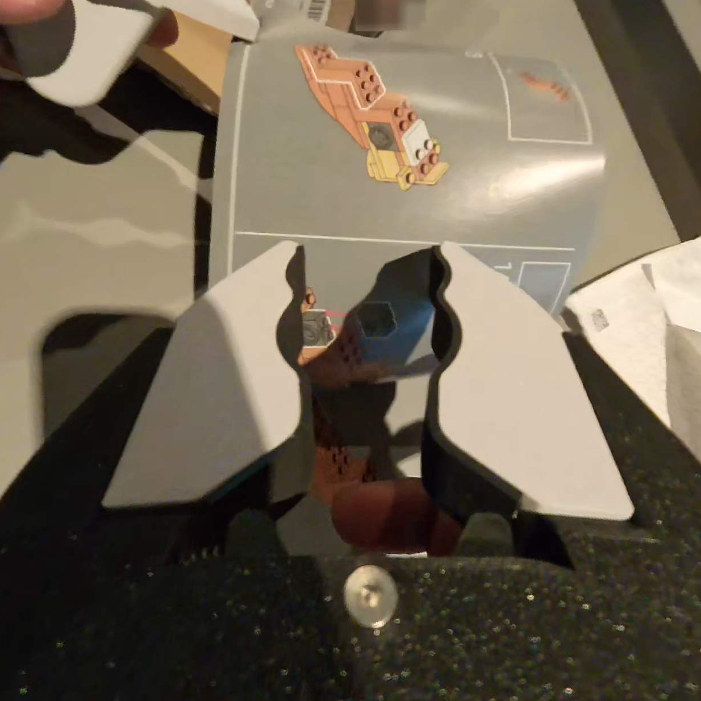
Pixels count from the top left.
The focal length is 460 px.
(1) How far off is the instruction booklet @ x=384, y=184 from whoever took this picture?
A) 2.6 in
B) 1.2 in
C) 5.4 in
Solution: C
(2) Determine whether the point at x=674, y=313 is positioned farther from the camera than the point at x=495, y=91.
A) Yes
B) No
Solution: A
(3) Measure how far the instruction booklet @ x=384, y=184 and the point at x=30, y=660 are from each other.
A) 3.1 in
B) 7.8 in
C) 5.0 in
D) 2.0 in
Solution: C
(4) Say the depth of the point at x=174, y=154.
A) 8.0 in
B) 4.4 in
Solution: A
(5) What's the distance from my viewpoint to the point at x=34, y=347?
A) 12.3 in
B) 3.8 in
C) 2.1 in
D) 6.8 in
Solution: D
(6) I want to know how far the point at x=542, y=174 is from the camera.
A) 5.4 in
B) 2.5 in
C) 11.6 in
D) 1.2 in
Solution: A
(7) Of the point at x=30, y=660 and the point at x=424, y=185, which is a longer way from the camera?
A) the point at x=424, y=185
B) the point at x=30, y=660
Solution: A
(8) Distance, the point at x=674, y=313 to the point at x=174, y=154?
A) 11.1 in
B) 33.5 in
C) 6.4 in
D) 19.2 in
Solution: A
